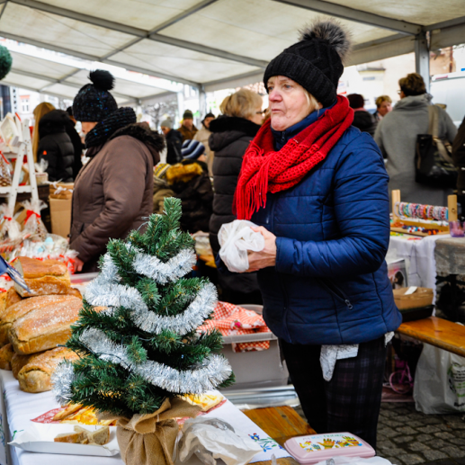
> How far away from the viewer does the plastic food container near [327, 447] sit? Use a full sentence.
Along the camera's viewing axis, the plastic food container near [327, 447] is 5.9 feet out.
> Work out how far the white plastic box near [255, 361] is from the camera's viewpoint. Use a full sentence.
The range from the camera to the white plastic box near [255, 361] is 9.7 feet.
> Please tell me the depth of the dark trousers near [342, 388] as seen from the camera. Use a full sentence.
The range from the camera to the dark trousers near [342, 388] is 6.8 feet.
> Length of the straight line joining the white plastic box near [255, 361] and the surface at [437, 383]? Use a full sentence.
The surface at [437, 383] lies at a distance from the white plastic box near [255, 361] of about 3.5 feet.
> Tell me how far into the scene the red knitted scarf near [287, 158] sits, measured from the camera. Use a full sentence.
From where the picture was taken, the red knitted scarf near [287, 158] is about 6.7 feet away.
